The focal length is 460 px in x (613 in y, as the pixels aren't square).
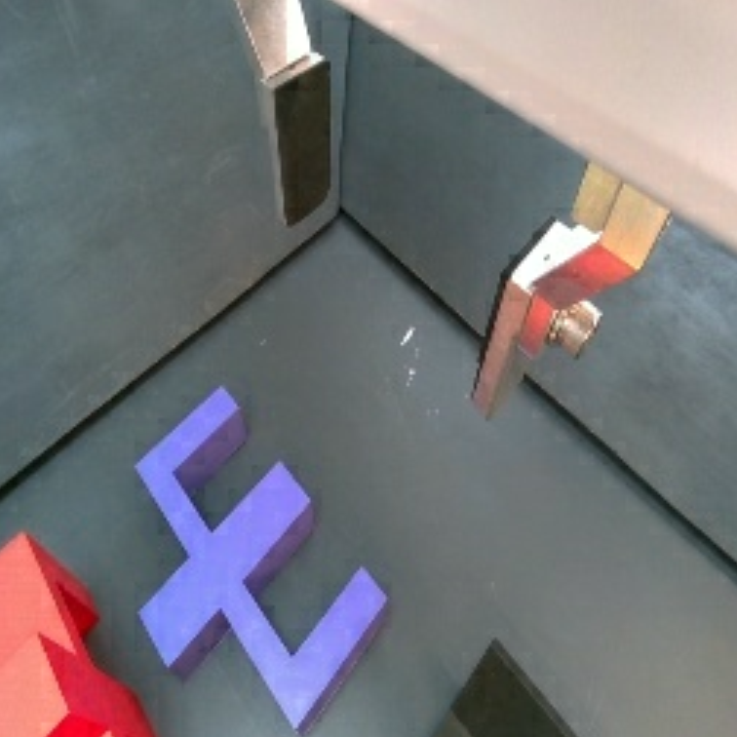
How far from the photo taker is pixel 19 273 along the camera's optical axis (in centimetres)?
29.9

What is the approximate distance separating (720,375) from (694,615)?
0.372 ft

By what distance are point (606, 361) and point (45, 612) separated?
353 mm

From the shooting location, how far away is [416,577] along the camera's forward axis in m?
0.287

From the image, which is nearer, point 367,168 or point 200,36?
point 200,36

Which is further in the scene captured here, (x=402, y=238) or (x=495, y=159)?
(x=402, y=238)

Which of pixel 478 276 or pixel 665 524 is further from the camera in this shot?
pixel 478 276

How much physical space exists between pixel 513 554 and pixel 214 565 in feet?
0.605

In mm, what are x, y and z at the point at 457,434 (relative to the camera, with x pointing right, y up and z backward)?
(65, -36, -336)

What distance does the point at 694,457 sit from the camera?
0.300m

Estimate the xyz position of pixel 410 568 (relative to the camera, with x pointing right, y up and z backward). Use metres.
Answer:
(0.027, -0.095, -0.290)

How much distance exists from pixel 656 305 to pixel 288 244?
288 mm

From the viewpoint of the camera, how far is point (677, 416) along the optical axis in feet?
1.001

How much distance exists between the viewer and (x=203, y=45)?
1.174 feet

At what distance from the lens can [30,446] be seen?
12.08 inches

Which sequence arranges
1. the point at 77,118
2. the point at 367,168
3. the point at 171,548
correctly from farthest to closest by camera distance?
the point at 367,168, the point at 77,118, the point at 171,548

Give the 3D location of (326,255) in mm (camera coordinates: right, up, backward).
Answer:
(-39, 77, -420)

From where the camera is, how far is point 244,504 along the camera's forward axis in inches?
10.81

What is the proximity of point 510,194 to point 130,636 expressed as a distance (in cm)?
34.9

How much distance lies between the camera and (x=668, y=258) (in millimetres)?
307

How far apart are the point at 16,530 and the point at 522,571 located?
0.330 metres

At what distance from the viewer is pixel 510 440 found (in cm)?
33.5

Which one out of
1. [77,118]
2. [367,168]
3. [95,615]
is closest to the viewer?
[95,615]
